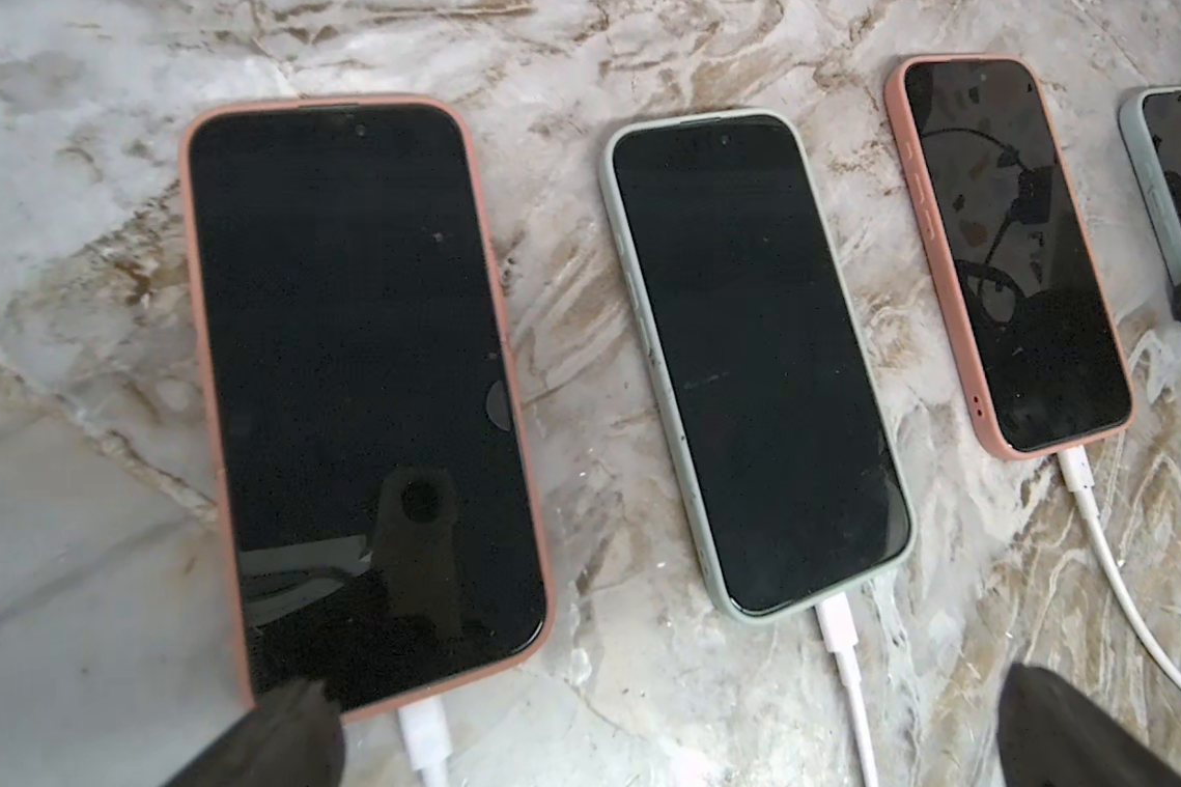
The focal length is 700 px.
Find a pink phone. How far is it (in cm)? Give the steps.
Pixel: (1043, 369)
Edge pixels: (957, 56), (1063, 446)
Span in pixels = sqrt((1063 - 957)**2 + (446 - 56)**2) = 404 px
Real span ~ 14.8 cm
Distance = focal length * real span / span in pixels = 700 * 14.8 / 404 = 25.6 cm
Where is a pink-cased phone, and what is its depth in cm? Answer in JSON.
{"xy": [994, 442], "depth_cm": 25.0}
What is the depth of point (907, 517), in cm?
22.6
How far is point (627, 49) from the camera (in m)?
0.242
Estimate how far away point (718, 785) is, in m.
0.197
